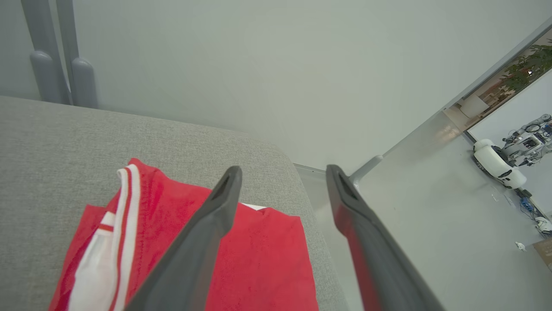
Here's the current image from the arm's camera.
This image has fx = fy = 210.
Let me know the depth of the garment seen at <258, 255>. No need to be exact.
I'd say 193 mm.
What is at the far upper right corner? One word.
Plants
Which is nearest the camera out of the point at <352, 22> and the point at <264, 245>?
The point at <264, 245> is closer to the camera.
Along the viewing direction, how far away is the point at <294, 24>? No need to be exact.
Roughly 489 mm from the viewpoint.
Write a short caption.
A gripper hovers over a folded red and white garment on a grey surface.
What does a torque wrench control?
How tightly a bolt is turned
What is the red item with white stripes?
A piece of clothing
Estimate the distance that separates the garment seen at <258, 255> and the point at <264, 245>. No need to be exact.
Just about 9 mm.
